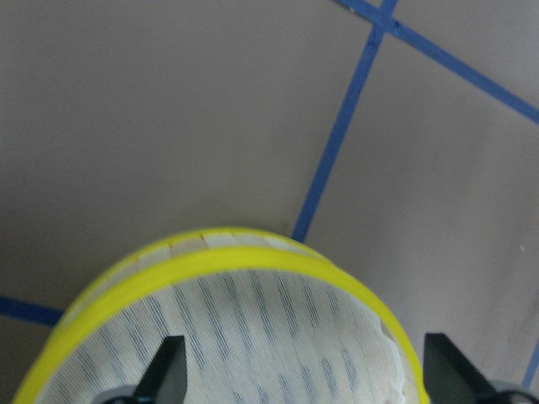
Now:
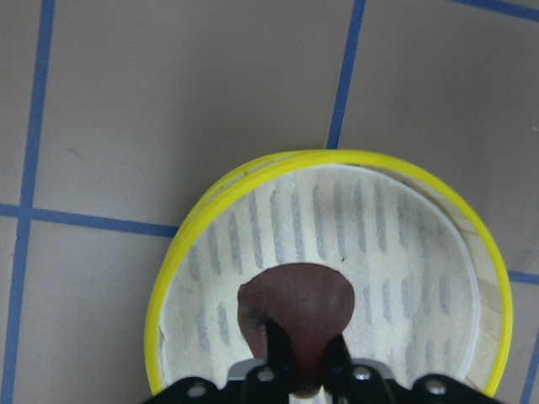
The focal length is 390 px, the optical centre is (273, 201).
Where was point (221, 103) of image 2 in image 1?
[163, 142]
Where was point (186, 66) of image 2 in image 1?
[123, 78]
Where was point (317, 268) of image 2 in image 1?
moved
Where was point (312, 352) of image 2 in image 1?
moved
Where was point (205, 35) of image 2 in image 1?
[160, 44]
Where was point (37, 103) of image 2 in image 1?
out of view
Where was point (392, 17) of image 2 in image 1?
[402, 86]
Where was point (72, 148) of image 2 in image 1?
out of view
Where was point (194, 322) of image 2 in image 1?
out of view
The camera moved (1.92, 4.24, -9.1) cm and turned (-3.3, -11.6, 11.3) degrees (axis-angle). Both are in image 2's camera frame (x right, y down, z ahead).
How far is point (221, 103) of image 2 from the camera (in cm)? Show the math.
Match in image 1: (163, 142)
Lens distortion: small
Without the rotation = (163, 142) rotated by (3.3, 11.6, -11.3) degrees = (232, 136)
Parallax in y = 136 - 103 = 33 px
Pixels from centre = 136 - 201 = -65 px
Depth = (focal length × move down - pixels from centre × move ahead) / parallax = (390 × 4.24 - (-65) × (-9.1)) / 33 = (1653.6 - 591.5) / 33 = 1062.1 / 33 = 32.2 cm
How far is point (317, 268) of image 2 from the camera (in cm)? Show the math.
Match in image 1: it moved, so can't triangulate
Depth by eye ≈ 14.1 cm
